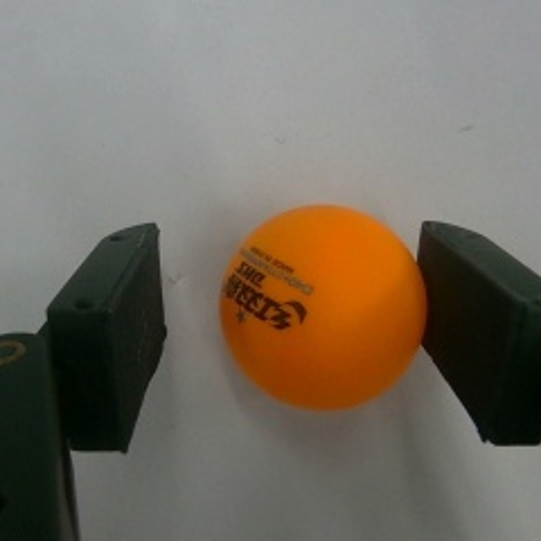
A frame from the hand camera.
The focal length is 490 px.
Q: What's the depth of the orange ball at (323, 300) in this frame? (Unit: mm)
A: 78
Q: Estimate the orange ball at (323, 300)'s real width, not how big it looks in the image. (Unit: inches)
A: 1.4
